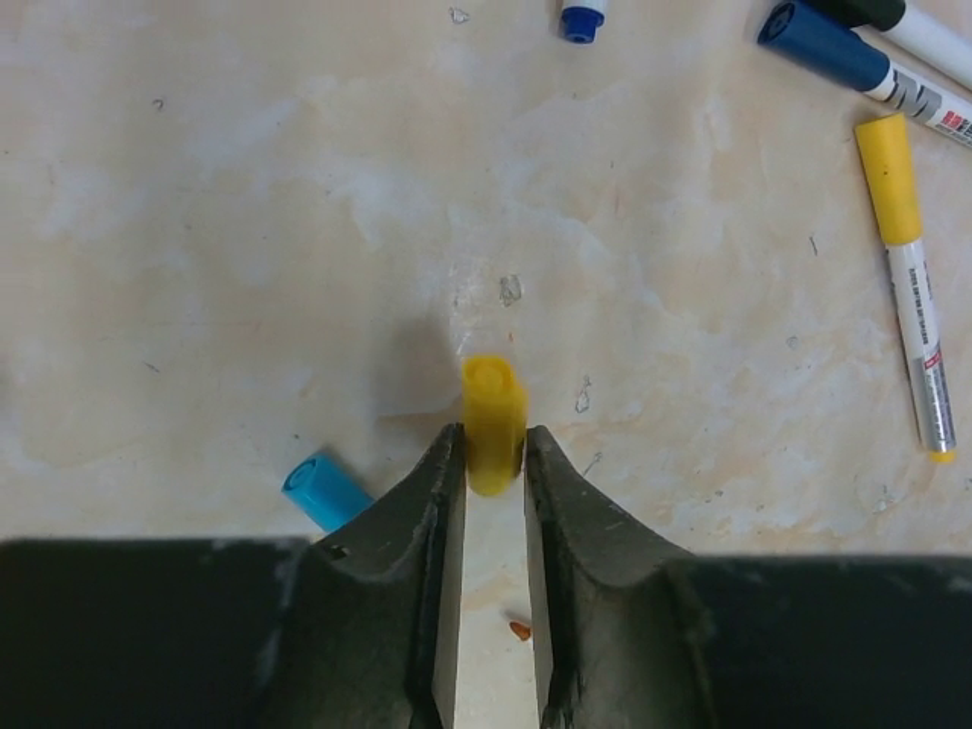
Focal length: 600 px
the yellow-capped pen at pixel (907, 274) or the blue-capped pen at pixel (851, 52) nearer to camera The blue-capped pen
Estimate, in the real 3D scene, the distance from the light-blue cap at pixel (327, 489) to the yellow cap at pixel (494, 427). A rough figure will do. 4 centimeters
Report the longest visible dimension of the yellow cap at pixel (494, 427). A rough figure will do. 3 centimeters
